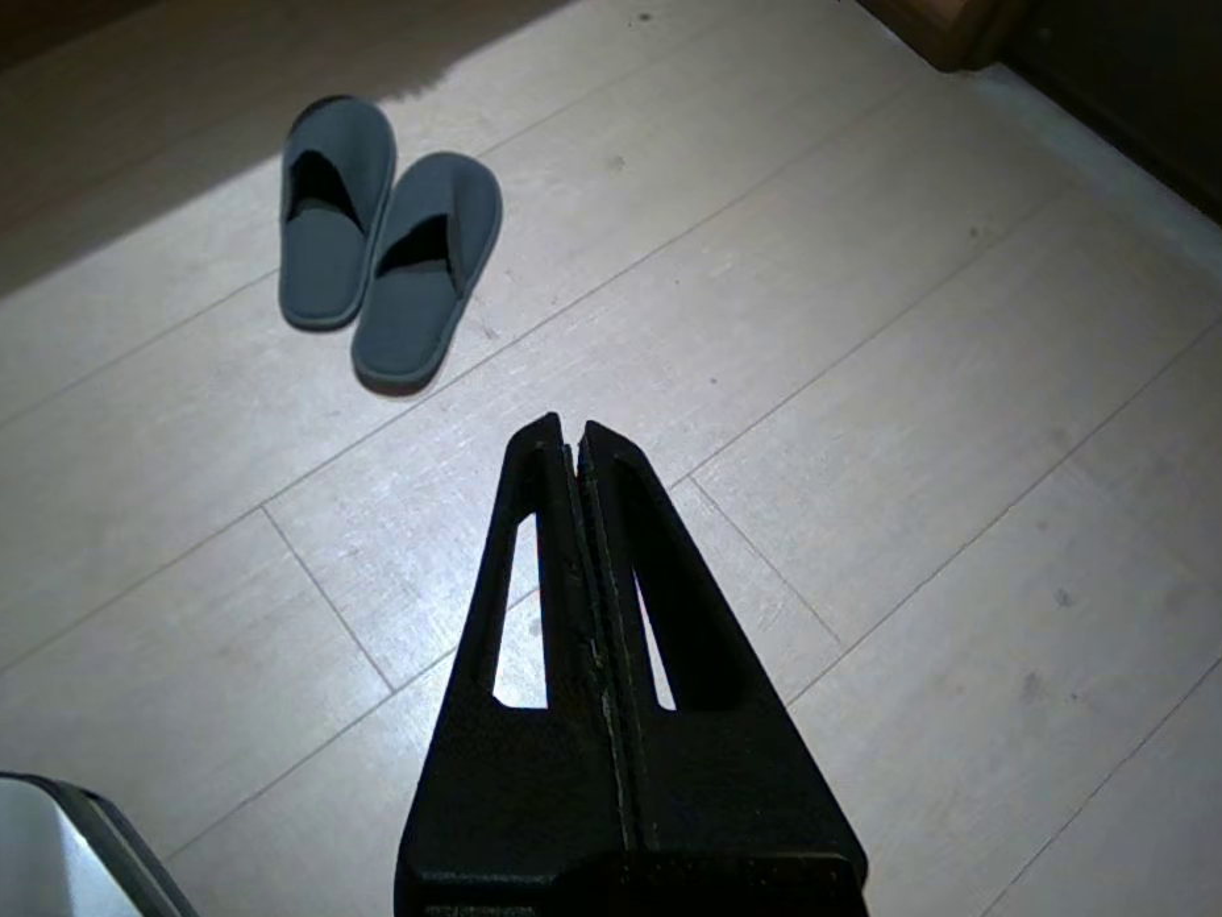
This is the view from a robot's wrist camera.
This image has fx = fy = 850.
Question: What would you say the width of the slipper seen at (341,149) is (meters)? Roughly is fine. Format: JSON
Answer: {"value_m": 0.10}

